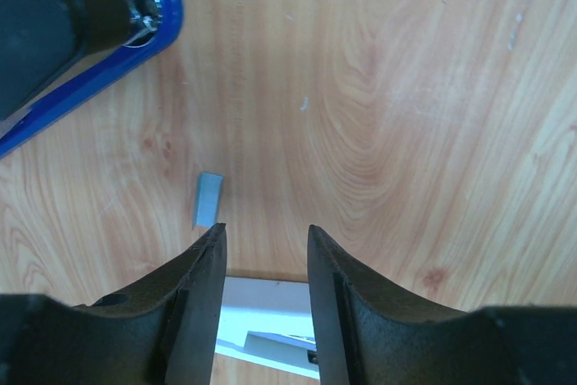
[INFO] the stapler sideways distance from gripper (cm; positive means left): 6
